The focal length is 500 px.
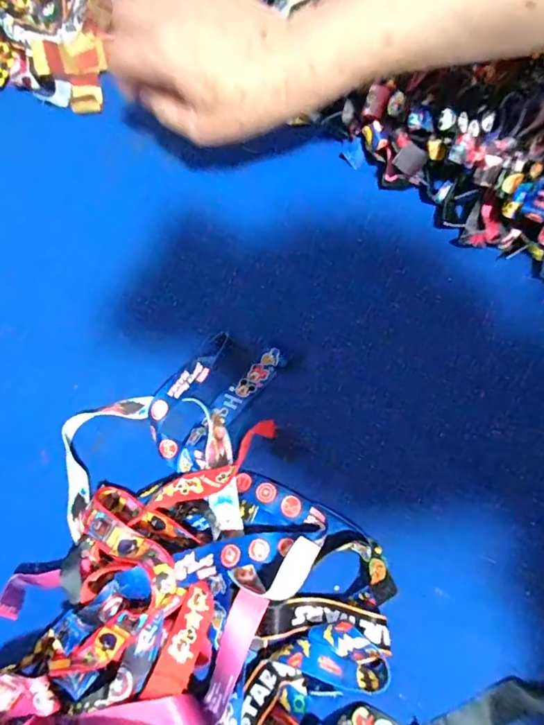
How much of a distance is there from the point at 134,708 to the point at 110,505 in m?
0.123

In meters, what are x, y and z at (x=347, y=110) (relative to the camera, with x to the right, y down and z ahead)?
(0.061, -0.202, 0.401)

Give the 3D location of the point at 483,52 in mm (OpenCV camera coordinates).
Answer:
(119, -174, 281)

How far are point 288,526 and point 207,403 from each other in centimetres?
10.6

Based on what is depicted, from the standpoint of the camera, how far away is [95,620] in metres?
0.311

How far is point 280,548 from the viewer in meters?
0.335

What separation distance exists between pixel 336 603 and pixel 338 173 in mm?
340

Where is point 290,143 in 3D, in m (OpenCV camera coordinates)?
(0.016, -0.191, 0.436)

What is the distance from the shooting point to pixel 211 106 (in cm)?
32.8

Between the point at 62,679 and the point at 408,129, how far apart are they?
0.449 metres

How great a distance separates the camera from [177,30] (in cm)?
30.9

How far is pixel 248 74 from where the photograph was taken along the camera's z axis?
313mm

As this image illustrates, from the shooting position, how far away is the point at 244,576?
33.7 centimetres

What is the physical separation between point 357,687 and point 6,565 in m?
0.399

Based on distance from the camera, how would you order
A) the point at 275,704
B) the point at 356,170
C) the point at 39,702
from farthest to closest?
the point at 356,170, the point at 275,704, the point at 39,702

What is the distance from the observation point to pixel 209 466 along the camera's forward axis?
1.182ft

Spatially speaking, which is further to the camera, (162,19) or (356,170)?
(356,170)

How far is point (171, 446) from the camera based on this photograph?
0.370m

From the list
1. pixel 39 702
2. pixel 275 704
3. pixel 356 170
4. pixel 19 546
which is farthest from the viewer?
pixel 19 546

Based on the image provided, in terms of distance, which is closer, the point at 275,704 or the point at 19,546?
the point at 275,704

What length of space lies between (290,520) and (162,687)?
12.4cm

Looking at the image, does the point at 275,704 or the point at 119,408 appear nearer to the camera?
the point at 275,704

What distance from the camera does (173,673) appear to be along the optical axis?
300 millimetres
